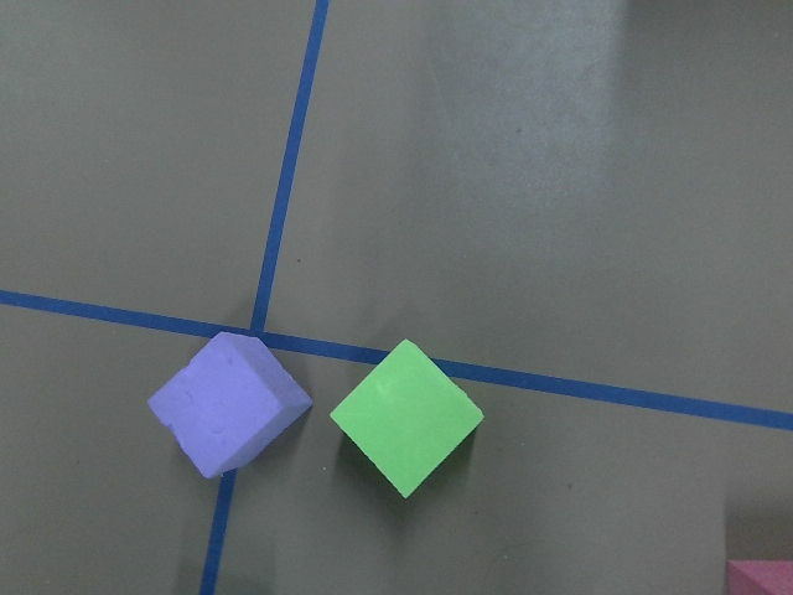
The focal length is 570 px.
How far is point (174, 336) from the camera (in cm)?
39.8
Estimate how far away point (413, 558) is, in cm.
35.5
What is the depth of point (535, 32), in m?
0.391
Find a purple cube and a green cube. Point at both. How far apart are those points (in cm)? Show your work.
Purple cube: at (232, 399), depth ≈ 32.6 cm
Green cube: at (405, 415), depth ≈ 30.8 cm
Difference across the image ≈ 9.9 cm
Depth difference = 32.6 − 30.8 = 1.8 cm
Straight-line distance = √(difference across the image² + depth difference²) = √(9.9² + 1.8²) = 10.1 cm
